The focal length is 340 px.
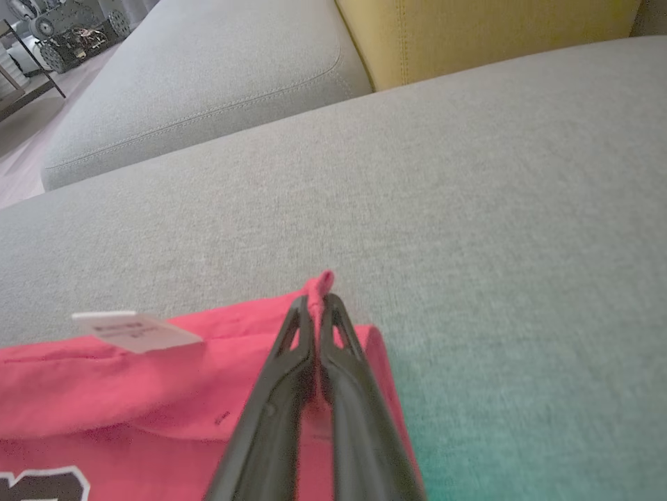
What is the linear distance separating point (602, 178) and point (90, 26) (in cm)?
355.1

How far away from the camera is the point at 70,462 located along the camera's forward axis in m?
0.139

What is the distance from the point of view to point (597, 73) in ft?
0.901

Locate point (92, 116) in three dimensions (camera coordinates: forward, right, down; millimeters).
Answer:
(546, -394, -219)

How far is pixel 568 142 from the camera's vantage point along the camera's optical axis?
219 millimetres

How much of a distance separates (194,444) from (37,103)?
9.796 feet

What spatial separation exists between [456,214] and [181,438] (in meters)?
0.175

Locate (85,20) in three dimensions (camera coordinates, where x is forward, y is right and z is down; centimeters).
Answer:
(256.3, -189.8, -176.4)

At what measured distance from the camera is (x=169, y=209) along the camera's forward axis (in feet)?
0.865

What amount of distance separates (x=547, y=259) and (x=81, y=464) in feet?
0.772

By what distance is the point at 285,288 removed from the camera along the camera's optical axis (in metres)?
0.184

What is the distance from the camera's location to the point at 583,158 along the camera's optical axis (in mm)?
207

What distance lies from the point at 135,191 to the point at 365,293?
9.75 inches

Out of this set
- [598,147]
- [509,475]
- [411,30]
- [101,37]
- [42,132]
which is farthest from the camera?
[101,37]

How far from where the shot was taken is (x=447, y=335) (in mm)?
151

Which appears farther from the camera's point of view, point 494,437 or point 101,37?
point 101,37

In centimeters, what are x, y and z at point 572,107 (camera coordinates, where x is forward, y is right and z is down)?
(24.5, 16.2, -9.6)

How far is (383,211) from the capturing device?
20.9 cm

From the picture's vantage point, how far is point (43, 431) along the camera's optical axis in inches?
5.54

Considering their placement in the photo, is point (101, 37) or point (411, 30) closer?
point (411, 30)

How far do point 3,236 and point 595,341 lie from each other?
47.6 cm

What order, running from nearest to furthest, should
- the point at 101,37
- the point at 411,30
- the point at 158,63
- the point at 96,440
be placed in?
the point at 96,440
the point at 411,30
the point at 158,63
the point at 101,37

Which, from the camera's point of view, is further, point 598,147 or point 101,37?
point 101,37
